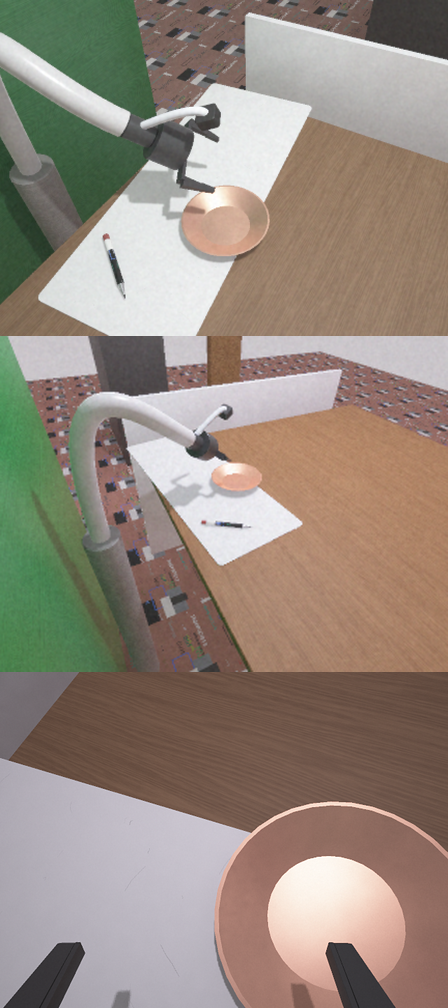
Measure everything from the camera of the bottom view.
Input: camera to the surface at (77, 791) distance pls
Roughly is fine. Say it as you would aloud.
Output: Two hundred eighty millimetres
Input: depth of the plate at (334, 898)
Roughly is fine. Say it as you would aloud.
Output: One hundred ninety-nine millimetres
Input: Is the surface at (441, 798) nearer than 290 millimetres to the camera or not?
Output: Yes
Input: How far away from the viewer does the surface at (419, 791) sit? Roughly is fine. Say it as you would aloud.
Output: Two hundred twenty-one millimetres
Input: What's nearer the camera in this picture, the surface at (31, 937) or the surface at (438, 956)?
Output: The surface at (438, 956)
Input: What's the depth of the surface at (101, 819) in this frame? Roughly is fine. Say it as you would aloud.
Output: Two hundred sixty-three millimetres
